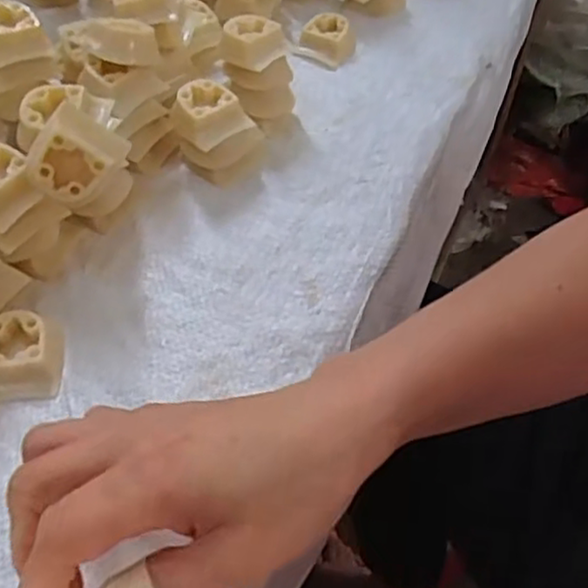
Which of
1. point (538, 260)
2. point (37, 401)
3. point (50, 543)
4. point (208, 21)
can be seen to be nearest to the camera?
point (50, 543)

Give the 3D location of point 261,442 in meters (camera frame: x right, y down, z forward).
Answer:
(-0.010, 0.047, 0.227)

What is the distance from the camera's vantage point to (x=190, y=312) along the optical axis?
1.178 feet

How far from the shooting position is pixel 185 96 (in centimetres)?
38.9

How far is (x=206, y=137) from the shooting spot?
382 millimetres

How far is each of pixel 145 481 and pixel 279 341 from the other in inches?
5.64

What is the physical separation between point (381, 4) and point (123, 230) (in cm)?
27.6

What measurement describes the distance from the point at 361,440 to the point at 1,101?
302mm

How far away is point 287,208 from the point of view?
1.318 feet

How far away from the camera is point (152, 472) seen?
0.697 ft

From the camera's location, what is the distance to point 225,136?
38.6cm

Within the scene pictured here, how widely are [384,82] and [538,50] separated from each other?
826 millimetres

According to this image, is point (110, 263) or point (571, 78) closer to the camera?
point (110, 263)

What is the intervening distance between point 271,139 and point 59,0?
0.243 m

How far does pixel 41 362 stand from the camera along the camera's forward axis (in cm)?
33.0

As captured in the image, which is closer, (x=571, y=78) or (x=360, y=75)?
(x=360, y=75)

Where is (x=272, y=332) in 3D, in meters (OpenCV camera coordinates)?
(-0.011, 0.019, 0.350)

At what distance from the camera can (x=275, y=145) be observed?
431 mm

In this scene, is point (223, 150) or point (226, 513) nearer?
point (226, 513)

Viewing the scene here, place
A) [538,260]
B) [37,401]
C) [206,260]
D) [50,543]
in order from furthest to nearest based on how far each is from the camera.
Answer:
1. [206,260]
2. [37,401]
3. [538,260]
4. [50,543]

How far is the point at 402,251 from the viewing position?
40.0 centimetres

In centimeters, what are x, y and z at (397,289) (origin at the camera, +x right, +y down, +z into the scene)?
(6.1, -0.3, 40.2)
